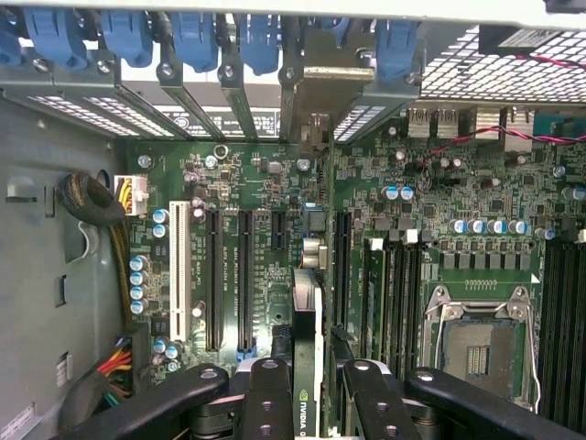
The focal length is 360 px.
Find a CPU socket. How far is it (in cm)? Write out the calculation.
Location: (481, 348)
Endpoints: (423, 347), (535, 348)
Span in pixels = √((535 − 423)² + (348 − 347)²) = 112 px
True span ≈ 7.7 cm
Depth = focal length × true span ÷ span in pixels = 360 × 7.7 ÷ 112 = 24.8 cm
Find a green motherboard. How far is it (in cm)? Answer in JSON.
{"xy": [230, 183], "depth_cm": 22.9}
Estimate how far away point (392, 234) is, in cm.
21.8
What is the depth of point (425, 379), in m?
0.09
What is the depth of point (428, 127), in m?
0.22
